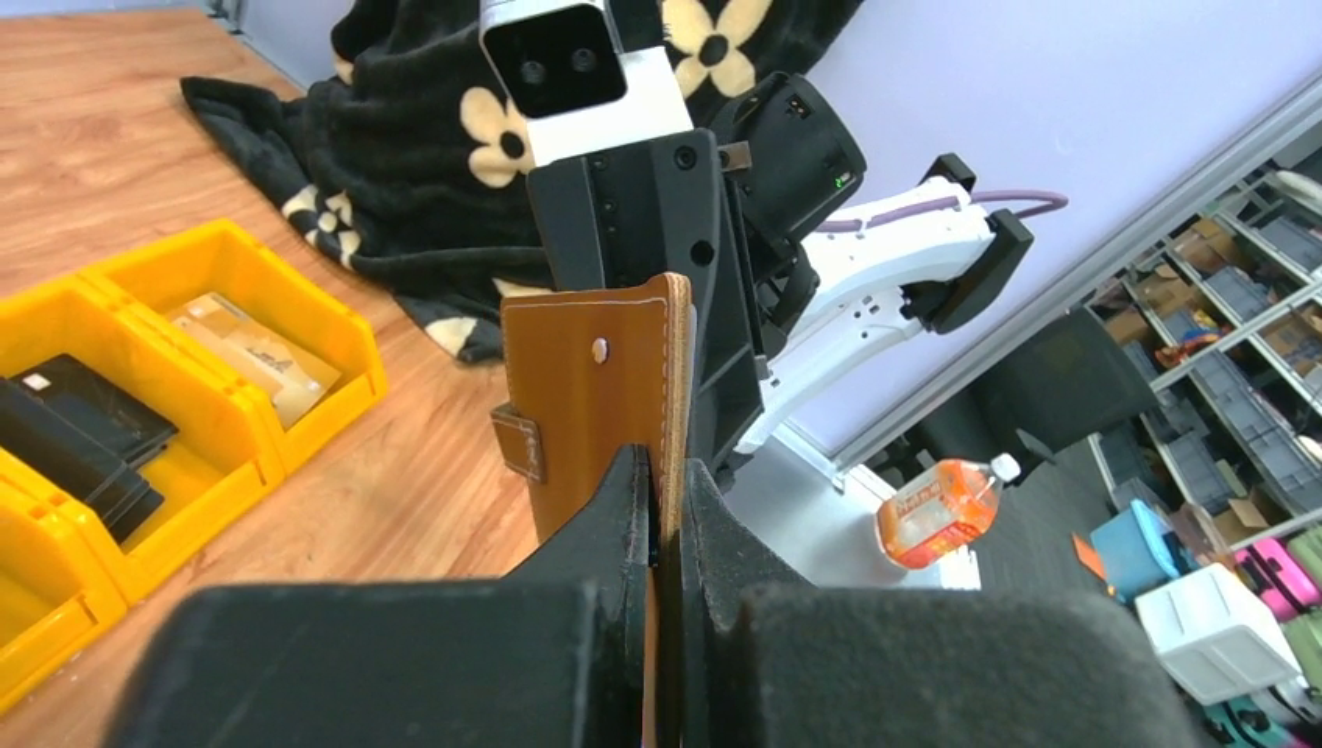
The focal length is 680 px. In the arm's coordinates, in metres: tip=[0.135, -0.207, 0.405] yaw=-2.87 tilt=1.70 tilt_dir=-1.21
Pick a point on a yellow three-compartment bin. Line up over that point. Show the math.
Yellow three-compartment bin: pixel (75, 577)
Going straight down, the gripper lands: below the picture
Gap right in the picture ≈ -0.159 m
Gap up in the picture ≈ 0.089 m
Picture right, in the arm's axes = (cos(yaw), sin(yaw)) = (cos(-2.87), sin(-2.87)) = (-0.963, -0.268)
Picture up, in the arm's axes = (-sin(yaw), cos(yaw)) = (0.268, -0.963)
Move = gap right · picture right + gap up · picture up = -0.159 · (-0.963, -0.268) + 0.089 · (0.268, -0.963) = (0.177, -0.043) m
Goal = tip + move = (0.135, -0.207) + (0.177, -0.043) = (0.312, -0.250) m
Distance to move = √(0.177² + (-0.043)²) = 0.182 m
Already lined up (within 0.02 m)? 0.182 ≥ 0.02, so no
